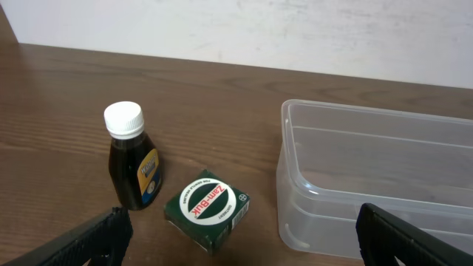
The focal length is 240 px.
Query: Would the white cap located at (x=122, y=114) have to move leftward in the picture to reach its centre?
Result: No
Query: In an image editor, if I drag the gripper horizontally until it overlaps the bottle located at (x=135, y=168), which direction, left or right, do I drag?
Result: Left
Query: If the robot collected items in top-down order as shown in the photo, which of the bottle located at (x=135, y=168) or the white cap located at (x=122, y=114) would be collected later?
Result: The bottle
